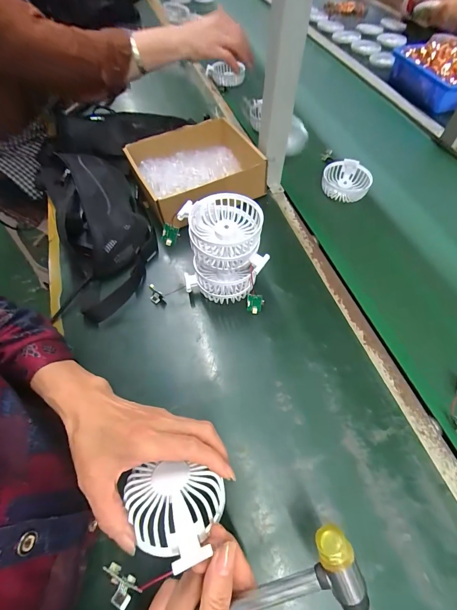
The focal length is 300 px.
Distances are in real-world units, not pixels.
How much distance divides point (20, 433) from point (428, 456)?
41.6 centimetres

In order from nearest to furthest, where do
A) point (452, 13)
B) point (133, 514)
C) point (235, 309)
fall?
point (133, 514)
point (235, 309)
point (452, 13)

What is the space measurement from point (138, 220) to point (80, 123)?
274 mm

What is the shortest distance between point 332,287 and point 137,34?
0.604 meters

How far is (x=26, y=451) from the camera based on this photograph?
252mm

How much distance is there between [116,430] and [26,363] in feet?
0.419

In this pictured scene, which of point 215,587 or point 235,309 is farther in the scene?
point 235,309

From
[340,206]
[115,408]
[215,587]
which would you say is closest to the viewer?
[215,587]

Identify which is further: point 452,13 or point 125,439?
point 452,13

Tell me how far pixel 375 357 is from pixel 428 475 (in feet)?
0.453

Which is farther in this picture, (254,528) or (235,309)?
(235,309)

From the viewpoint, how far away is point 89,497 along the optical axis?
235mm

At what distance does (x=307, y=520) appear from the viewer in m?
0.307

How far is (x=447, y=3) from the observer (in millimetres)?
804

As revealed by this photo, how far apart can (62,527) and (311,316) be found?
1.144 feet

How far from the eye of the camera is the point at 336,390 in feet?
1.213

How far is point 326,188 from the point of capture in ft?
1.845

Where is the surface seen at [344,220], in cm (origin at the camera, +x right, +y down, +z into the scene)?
(22.0, -15.9, 56.0)

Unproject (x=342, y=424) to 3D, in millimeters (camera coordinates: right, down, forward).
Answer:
(136, 142, 351)

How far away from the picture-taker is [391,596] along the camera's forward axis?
0.274m

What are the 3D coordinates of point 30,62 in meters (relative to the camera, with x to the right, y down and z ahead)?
(-0.394, -0.480, 0.587)

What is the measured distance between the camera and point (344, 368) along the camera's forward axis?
38.0 centimetres

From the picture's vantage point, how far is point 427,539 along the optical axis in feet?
0.963
